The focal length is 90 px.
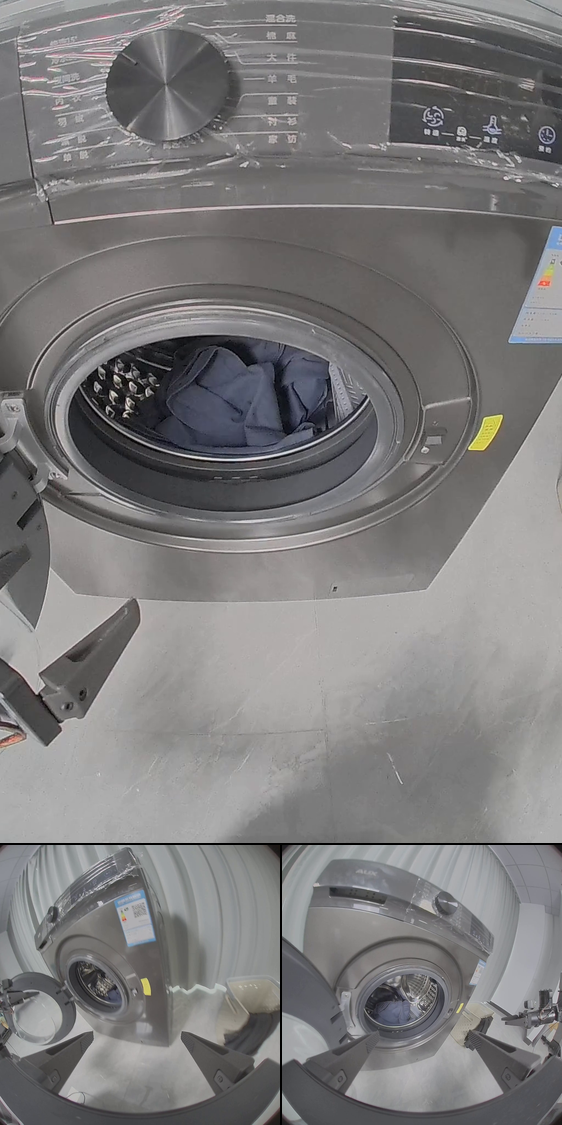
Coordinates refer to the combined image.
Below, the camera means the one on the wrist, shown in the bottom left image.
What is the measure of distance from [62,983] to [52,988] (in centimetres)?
7.1

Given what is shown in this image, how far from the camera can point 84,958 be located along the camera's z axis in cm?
28.0

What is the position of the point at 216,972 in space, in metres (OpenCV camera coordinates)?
(0.673, -0.108, 0.698)

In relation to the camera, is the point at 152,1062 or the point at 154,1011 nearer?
the point at 154,1011

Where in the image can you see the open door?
(42, 1009)

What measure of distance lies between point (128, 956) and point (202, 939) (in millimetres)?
739

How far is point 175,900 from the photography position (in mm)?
506

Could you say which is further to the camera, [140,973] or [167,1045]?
[167,1045]

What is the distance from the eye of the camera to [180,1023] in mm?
638

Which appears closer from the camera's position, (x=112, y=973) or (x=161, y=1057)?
(x=112, y=973)

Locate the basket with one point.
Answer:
(259, 994)

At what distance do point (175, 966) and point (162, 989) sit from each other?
2.002 ft

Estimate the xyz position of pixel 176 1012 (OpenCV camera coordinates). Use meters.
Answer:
(0.299, 0.226, 0.730)

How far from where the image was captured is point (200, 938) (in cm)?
65.3

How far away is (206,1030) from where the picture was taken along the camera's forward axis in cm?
53.2

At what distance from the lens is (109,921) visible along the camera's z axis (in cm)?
18.9

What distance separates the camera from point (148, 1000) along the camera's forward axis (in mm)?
309

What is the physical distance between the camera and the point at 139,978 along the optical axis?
0.266 m

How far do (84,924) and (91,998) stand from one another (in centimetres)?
41.0
